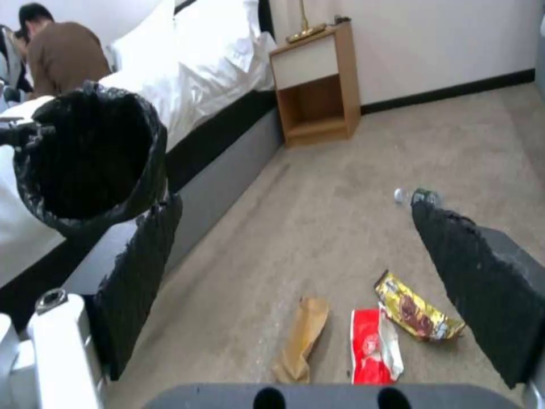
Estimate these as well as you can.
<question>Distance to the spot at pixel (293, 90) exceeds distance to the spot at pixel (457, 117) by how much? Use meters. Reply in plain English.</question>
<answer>That's about 0.49 meters.</answer>
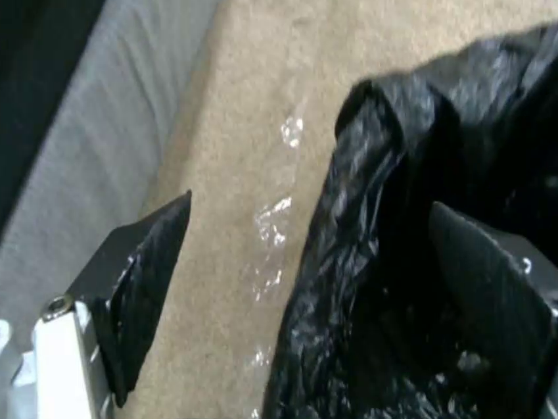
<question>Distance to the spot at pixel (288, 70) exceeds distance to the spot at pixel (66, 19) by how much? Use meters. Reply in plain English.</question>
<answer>That's about 0.28 meters.</answer>
